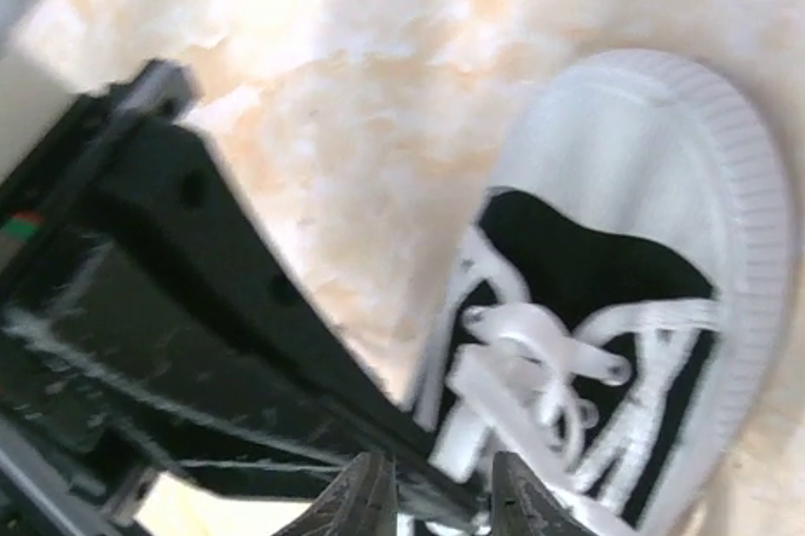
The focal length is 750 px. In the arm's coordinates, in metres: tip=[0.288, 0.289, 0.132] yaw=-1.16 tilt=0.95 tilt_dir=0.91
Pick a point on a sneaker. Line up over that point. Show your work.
Sneaker: at (602, 340)
Where the gripper would land: (588, 419)
Gap right in the picture ≈ 0.003 m
Gap up in the picture ≈ 0.023 m
Picture right, in the arm's axes = (cos(yaw), sin(yaw)) = (cos(-1.16), sin(-1.16)) = (0.399, -0.917)
Picture up, in the arm's axes = (-sin(yaw), cos(yaw)) = (0.917, 0.399)
Move = gap right × picture right + gap up × picture up = 0.003 × (0.399, -0.917) + 0.023 × (0.917, 0.399) = (0.022, 0.006) m
Goal = tip + move = (0.288, 0.289) + (0.022, 0.006) = (0.310, 0.295) m
Length of the move = √(0.022² + 0.006²) = 0.023 m
Lined up before the move (within 0.02 m)? 0.023 ≥ 0.02, so no
